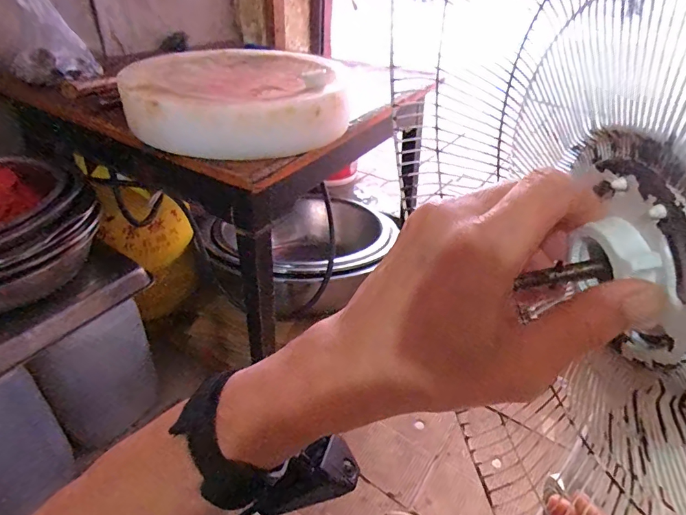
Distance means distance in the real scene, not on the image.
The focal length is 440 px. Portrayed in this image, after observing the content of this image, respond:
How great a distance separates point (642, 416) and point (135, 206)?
1.109m

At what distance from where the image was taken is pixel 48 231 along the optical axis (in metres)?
0.772

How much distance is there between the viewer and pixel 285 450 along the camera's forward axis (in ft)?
0.773

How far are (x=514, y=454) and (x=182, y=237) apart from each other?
1085 mm

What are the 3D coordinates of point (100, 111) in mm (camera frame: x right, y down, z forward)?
(-527, -317, 945)

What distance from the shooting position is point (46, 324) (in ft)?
2.653

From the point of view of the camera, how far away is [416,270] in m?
0.188

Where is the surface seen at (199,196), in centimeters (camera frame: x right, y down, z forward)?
(-39.3, -16.6, 119.4)

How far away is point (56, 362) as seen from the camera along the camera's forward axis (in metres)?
0.842

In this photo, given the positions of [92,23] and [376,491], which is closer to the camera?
[376,491]

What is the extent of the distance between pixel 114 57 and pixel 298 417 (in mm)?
1344

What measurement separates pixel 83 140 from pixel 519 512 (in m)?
1.098

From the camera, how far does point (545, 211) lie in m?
0.174

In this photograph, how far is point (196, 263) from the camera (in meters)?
1.270

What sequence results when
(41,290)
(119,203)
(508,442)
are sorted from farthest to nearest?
(119,203)
(41,290)
(508,442)

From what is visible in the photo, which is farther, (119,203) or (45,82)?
(119,203)

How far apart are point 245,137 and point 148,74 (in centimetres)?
20.4

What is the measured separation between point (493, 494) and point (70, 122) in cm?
105.2

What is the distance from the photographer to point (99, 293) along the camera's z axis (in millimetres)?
882

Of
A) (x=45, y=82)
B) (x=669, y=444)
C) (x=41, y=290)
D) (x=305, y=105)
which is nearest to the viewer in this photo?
(x=669, y=444)

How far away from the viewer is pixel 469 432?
373 millimetres

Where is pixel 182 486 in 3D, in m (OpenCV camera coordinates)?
(-0.089, 0.127, 0.242)

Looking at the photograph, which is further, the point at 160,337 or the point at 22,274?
the point at 160,337
